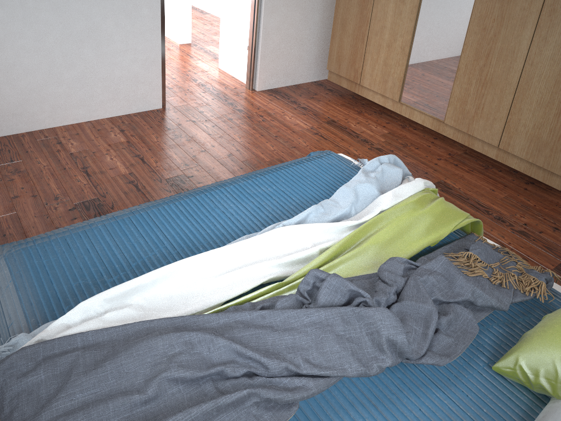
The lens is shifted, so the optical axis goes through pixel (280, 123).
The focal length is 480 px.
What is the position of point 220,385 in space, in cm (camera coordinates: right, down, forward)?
(-16, 70, 128)

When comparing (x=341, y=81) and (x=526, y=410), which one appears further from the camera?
(x=341, y=81)

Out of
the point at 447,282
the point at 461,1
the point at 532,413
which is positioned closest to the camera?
the point at 532,413

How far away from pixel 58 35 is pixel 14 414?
8.38 feet

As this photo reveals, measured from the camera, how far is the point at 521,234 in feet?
9.00

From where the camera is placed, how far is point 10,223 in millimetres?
2432

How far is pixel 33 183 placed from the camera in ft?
9.09

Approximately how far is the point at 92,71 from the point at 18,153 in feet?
2.49

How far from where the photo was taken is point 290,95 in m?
4.43

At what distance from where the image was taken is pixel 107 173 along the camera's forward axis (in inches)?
116

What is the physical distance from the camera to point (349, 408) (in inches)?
54.0

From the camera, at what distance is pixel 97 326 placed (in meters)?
1.43

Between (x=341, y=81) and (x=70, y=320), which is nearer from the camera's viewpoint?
(x=70, y=320)

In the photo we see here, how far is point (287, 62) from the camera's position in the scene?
4.52 metres

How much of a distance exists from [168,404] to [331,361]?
451 millimetres

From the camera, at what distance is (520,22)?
9.79 ft

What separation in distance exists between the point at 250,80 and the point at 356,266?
2830 mm

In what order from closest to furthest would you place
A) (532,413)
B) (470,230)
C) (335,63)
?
(532,413) < (470,230) < (335,63)

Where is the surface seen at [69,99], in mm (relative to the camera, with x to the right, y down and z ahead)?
(-1506, -173, 3417)

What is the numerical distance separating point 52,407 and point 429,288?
3.93ft

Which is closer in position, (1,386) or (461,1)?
(1,386)

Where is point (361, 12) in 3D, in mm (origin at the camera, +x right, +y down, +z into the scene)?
(683, -934, 4012)

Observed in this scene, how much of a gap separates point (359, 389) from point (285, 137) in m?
2.29
